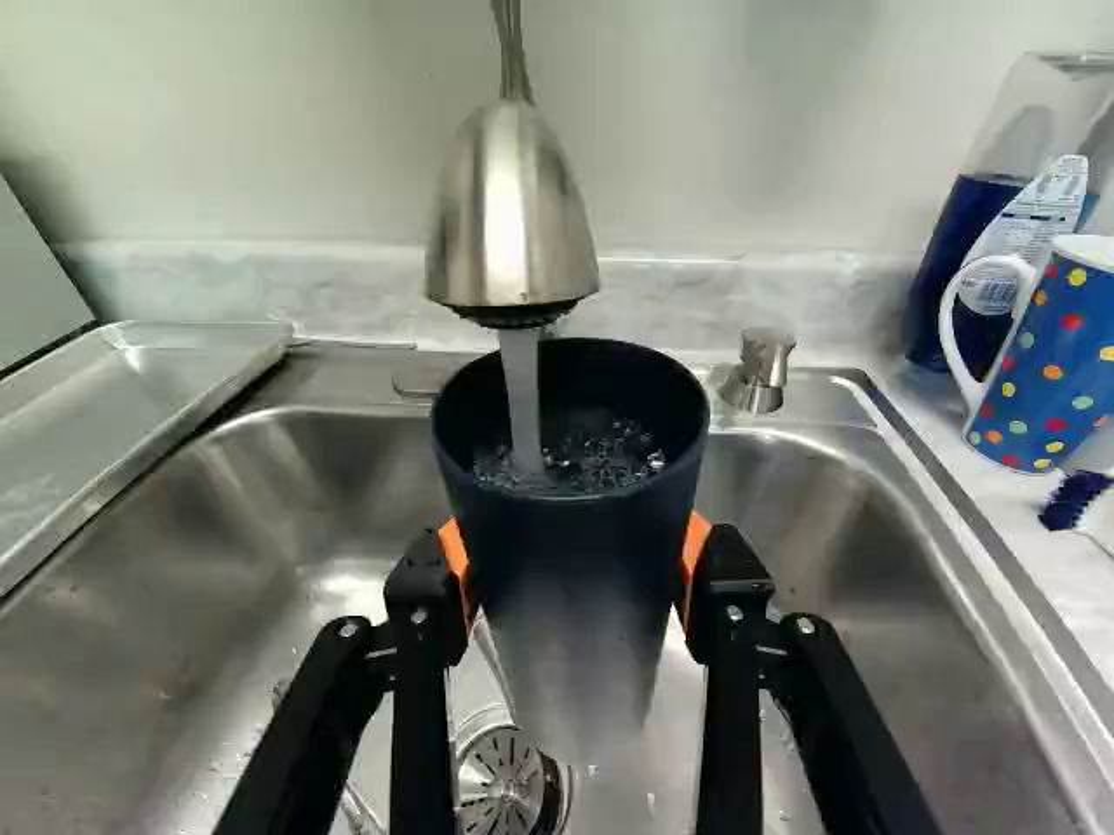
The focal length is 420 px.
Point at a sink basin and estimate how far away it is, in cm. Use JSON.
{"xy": [228, 522], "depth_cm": 34.5}
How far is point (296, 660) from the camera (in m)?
0.387
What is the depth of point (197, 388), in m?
0.380
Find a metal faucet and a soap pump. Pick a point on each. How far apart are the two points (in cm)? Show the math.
Metal faucet: pixel (510, 218), depth ≈ 11.0 cm
Soap pump: pixel (758, 369), depth ≈ 33.2 cm
Difference in the image plane ≈ 16.5 cm
Depth difference = 33.2 - 11.0 = 22.2 cm
Total distance = √(difference in the image plane² + depth difference²) = √(16.5² + 22.2²) = 27.7 cm
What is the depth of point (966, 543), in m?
0.244
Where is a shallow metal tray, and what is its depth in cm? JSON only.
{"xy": [150, 407], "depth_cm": 36.2}
